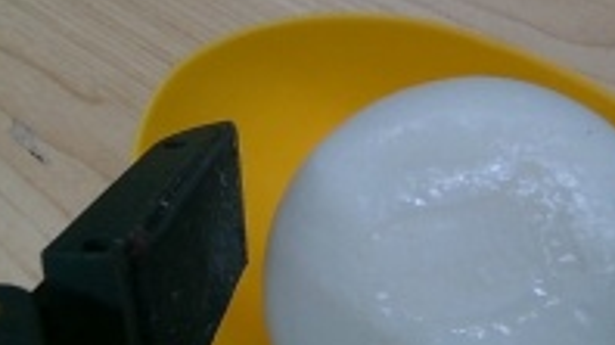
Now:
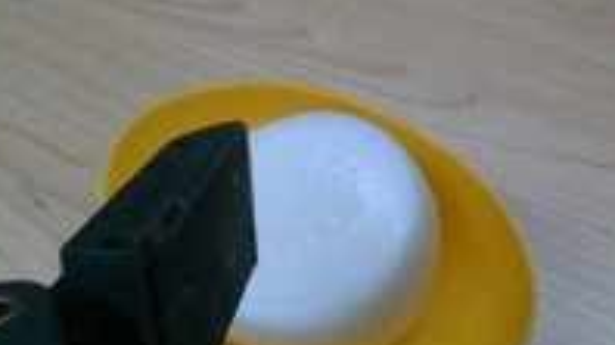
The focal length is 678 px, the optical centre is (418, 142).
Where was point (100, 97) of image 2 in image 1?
[115, 4]
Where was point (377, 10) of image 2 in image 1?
out of view
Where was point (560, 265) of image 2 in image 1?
out of view
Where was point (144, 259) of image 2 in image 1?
on the gripper
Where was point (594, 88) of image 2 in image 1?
out of view
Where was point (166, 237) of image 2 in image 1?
on the gripper
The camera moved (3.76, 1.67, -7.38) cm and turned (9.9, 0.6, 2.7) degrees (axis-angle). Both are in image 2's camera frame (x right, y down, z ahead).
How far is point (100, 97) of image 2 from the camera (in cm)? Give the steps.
Match in image 1: (115, 4)
Lens distortion: small
With the camera's turn undone = (115, 4) rotated by (-9.9, -0.6, -2.7) degrees = (109, 137)
Disparity in y = 137 − 97 = 40 px
Pixels from centre = 137 − 142 = -5 px
Depth = (focal length × move down − pixels from centre × move ahead) ÷ disparity = (678 × 1.67 − (-5) × (-7.38)) ÷ 40 = (1132.26 − 36.9) ÷ 40 = 1095.36 ÷ 40 = 27.4 cm
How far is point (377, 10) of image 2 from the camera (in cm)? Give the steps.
Match in image 1: out of view, so can't triangulate
Estimated depth ≈ 29.1 cm
